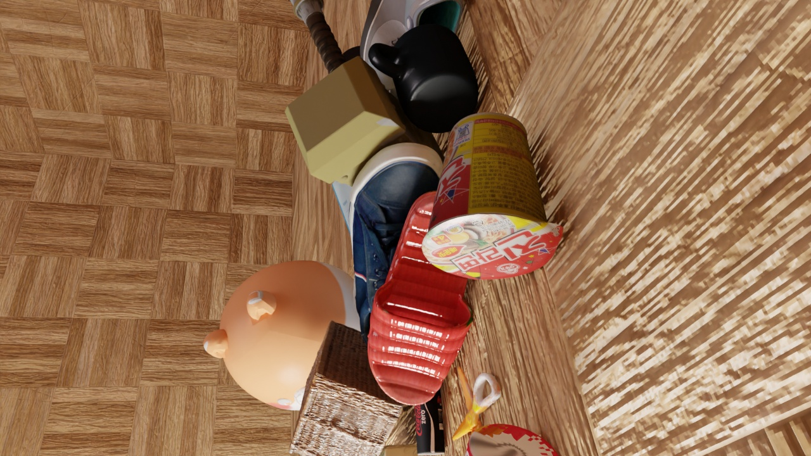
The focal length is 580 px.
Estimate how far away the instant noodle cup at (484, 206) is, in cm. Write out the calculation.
Edges: (495, 112), (495, 279)
Physical span across the view ≈ 13.5 cm
Span in pixels = 279 - 112 = 167 px
Depth = focal length · physical span / span in pixels = 580 · 13.5 / 167 = 46.9 cm
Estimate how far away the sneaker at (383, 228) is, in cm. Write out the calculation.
Edges: (440, 157), (360, 329)
Physical span across the view ≈ 21.4 cm
Span in pixels = √((440 - 360)² + (329 - 157)²) = 190 px
Depth = focal length · physical span / span in pixels = 580 · 21.4 / 190 = 65.3 cm
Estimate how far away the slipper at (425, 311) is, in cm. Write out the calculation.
Edges: (436, 193), (368, 359)
Physical span across the view ≈ 18.5 cm
Span in pixels = √((436 - 368)² + (359 - 193)²) = 179 px
Depth = focal length · physical span / span in pixels = 580 · 18.5 / 179 = 59.9 cm
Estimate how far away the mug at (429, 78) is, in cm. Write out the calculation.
Edges: (404, 32), (462, 119)
Physical span across the view ≈ 11.0 cm
Span in pixels = √((462 - 404)² + (119 - 32)²) = 105 px
Depth = focal length · physical span / span in pixels = 580 · 11.0 / 105 = 60.8 cm
